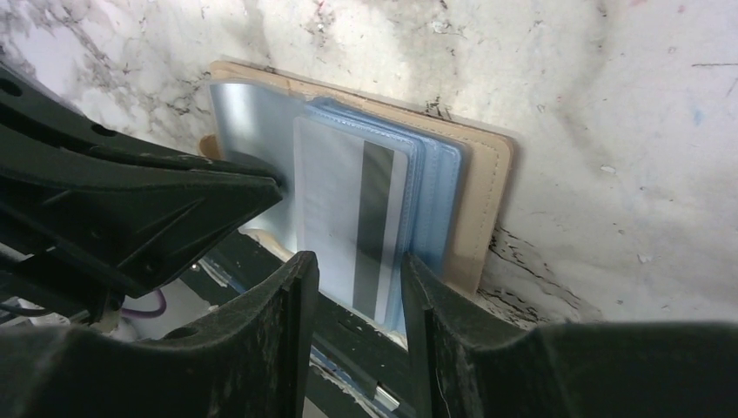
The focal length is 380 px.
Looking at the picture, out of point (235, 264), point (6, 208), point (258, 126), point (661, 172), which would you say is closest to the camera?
point (661, 172)

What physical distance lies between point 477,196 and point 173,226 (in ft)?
0.45

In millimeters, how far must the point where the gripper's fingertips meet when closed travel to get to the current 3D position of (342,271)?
34

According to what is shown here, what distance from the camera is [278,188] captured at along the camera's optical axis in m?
0.19

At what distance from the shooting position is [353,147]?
0.15m

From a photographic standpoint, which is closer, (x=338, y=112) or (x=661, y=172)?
(x=661, y=172)

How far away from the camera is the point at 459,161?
0.12 meters

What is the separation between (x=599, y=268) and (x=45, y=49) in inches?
19.84

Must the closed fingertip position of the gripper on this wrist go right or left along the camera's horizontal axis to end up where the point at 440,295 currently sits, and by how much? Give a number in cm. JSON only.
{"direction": "right", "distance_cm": 2.3}

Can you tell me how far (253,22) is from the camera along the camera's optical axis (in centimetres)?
17.0

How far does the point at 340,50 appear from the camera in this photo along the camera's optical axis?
14.6cm

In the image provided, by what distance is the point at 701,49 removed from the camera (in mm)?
84

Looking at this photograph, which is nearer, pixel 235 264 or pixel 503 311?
pixel 503 311

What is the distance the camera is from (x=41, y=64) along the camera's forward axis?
0.40 m

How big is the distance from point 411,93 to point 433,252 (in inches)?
2.34

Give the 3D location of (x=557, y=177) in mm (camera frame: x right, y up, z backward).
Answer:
(57, 10, -114)

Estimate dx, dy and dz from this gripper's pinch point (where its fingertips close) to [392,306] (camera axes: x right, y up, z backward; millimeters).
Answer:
(15, -24, -22)

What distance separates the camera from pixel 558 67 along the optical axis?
103mm

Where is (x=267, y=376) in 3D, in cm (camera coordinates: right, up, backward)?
(-2.2, -3.5, -7.9)

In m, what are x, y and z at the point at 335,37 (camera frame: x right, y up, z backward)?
(-0.014, 0.067, -0.145)

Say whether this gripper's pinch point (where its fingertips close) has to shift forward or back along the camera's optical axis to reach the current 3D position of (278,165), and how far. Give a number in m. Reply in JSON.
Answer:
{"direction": "forward", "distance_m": 0.037}

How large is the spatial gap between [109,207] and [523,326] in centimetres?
17.5

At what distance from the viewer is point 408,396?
0.692 feet

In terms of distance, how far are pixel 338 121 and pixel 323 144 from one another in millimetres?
13

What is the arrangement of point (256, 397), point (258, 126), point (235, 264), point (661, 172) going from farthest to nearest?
point (235, 264) → point (258, 126) → point (661, 172) → point (256, 397)

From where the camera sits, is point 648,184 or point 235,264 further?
point 235,264

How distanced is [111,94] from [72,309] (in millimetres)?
223
